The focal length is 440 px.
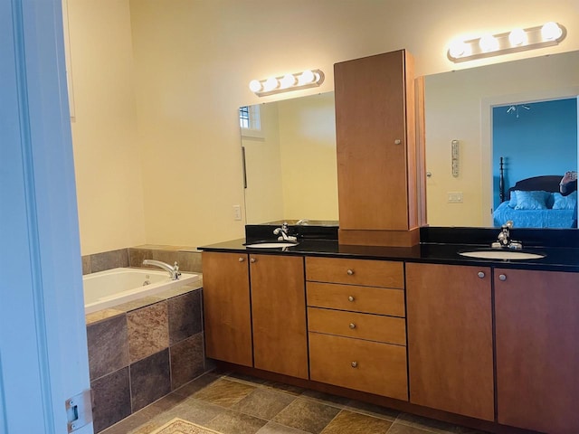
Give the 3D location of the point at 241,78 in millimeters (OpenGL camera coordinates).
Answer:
(-366, 1050, -3350)

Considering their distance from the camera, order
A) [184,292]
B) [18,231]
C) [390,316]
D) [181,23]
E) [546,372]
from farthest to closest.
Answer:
[181,23]
[184,292]
[390,316]
[546,372]
[18,231]

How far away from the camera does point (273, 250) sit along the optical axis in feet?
8.79

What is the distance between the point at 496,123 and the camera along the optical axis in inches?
96.7

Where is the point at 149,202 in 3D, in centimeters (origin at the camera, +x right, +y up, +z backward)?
(-126, 13, -399)

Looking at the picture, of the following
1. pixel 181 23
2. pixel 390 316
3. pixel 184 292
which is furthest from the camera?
pixel 181 23

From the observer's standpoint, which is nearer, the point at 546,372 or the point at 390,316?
the point at 546,372

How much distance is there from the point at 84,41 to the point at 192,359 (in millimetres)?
2667

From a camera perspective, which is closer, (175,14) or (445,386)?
(445,386)

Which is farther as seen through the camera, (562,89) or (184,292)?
(184,292)

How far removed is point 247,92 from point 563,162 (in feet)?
6.96

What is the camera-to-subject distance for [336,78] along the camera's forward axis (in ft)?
8.95

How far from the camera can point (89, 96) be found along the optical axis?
3.63 metres

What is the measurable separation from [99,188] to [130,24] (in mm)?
1474

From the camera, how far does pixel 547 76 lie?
231 cm

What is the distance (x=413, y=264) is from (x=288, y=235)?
1172 millimetres

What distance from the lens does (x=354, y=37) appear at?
284 centimetres

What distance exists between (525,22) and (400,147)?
897 millimetres

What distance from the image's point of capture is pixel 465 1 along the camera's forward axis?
2.47 m

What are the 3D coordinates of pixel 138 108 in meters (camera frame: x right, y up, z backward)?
(-1.34, 0.96, -3.94)

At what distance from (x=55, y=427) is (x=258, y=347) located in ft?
7.27

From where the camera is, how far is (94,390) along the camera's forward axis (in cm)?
233

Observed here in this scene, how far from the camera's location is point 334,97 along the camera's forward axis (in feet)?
9.40
